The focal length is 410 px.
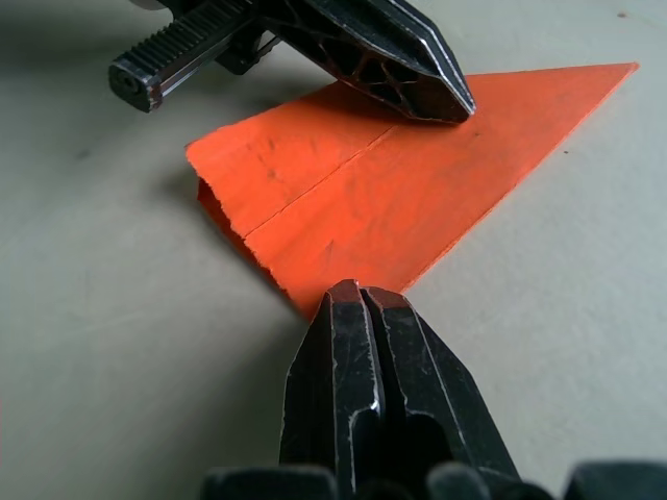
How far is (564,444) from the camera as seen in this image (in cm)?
8.8

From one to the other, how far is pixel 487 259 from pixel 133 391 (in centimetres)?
9.5

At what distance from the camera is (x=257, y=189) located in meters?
0.117

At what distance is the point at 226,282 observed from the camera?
0.112 meters

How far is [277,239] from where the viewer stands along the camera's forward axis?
11.0cm

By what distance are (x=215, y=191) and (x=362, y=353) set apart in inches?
2.77

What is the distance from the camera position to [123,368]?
9.7cm

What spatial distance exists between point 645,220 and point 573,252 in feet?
0.089

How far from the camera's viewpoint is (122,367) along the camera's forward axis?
0.320ft

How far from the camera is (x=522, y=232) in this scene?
0.384ft

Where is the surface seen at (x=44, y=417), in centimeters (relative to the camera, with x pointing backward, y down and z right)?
(-9.1, 3.8, -6.5)

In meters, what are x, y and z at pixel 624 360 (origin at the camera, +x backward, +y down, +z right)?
(-0.098, 0.028, 0.071)

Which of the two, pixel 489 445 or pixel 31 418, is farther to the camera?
pixel 31 418

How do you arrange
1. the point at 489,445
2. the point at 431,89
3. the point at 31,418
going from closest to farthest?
the point at 489,445 < the point at 31,418 < the point at 431,89

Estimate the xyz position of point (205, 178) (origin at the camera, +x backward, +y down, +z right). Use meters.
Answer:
(-0.118, -0.020, -0.037)

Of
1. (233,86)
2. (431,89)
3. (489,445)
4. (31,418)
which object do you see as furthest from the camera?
(233,86)

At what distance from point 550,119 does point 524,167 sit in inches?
1.03

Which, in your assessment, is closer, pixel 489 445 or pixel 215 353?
pixel 489 445

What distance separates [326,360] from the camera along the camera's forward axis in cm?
6.6

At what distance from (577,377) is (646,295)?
0.033 meters

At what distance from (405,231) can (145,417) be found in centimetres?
7.9

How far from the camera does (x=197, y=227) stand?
0.122 metres
